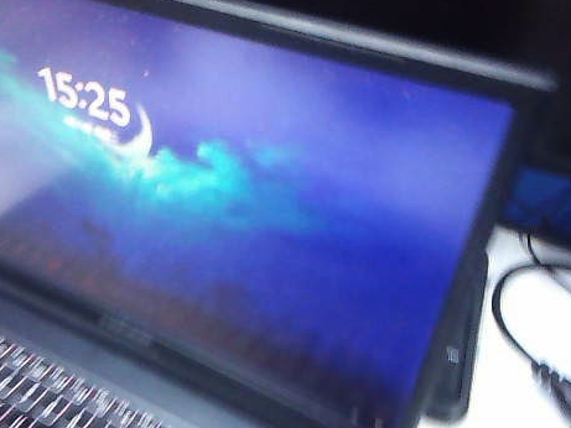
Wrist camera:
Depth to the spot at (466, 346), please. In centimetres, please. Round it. 38 centimetres.
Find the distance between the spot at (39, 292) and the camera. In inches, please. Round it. 14 inches.
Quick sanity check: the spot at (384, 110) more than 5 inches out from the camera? Yep.
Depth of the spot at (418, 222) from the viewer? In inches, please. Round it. 8 inches.
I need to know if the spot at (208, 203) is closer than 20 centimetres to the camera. Nope.
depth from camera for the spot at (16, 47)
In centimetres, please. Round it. 24 centimetres.
